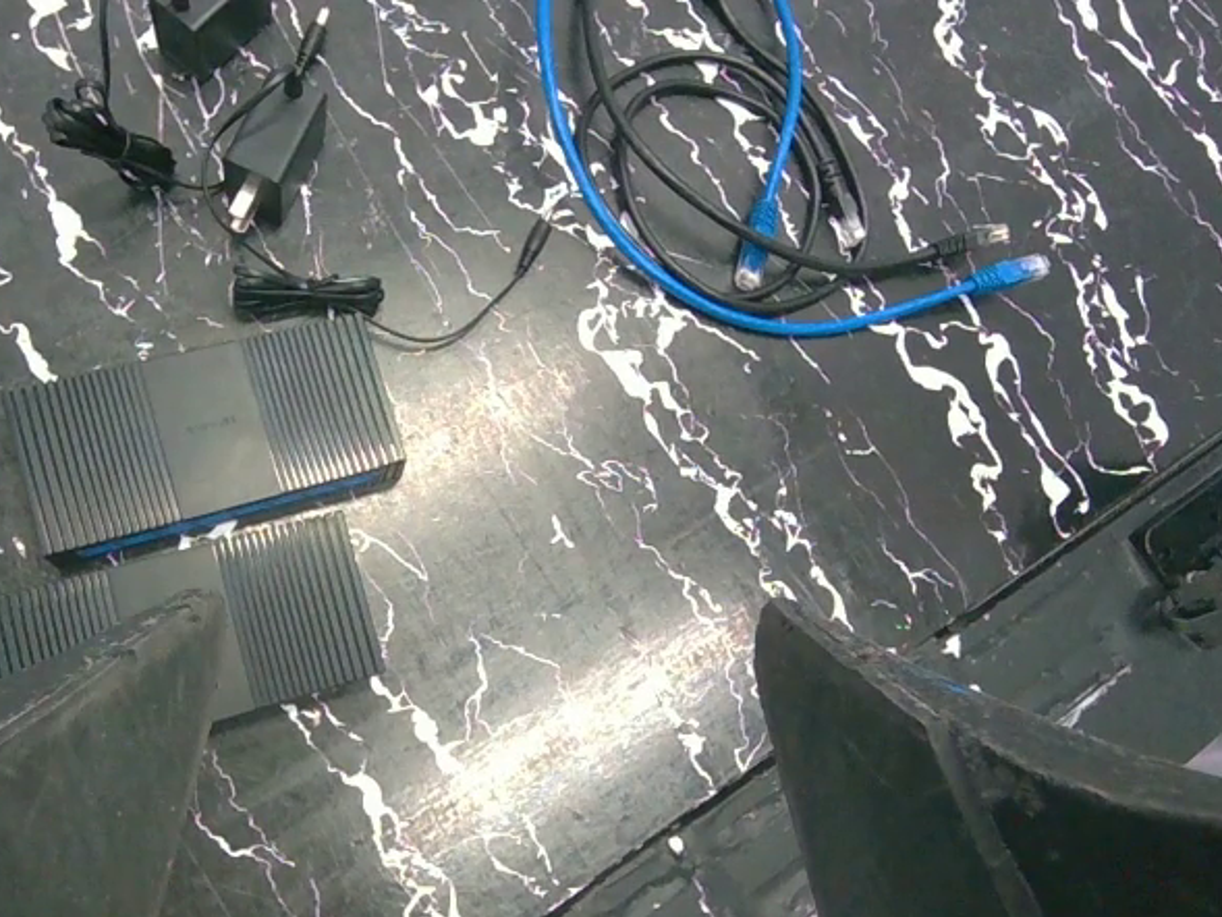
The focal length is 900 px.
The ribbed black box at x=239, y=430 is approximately 68mm in width.
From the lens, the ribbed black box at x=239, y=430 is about 346mm away.
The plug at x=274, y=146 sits 362mm from the camera.
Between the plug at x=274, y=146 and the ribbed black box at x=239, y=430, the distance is 118mm.
